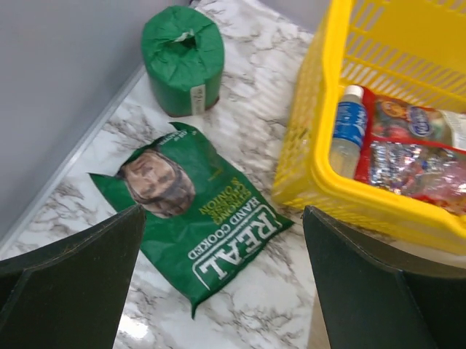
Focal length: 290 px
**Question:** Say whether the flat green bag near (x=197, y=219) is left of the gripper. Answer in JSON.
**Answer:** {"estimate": true}

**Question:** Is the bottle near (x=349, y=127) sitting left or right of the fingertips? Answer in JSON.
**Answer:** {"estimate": "right"}

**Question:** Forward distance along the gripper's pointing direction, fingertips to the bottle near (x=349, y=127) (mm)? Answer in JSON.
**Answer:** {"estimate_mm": 257}

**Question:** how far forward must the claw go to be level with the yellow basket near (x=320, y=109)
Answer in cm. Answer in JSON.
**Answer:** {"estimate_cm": 11.7}

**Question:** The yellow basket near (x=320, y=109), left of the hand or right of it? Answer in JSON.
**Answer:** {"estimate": "right"}

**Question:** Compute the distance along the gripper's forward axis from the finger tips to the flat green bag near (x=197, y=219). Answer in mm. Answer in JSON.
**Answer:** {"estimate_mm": 131}

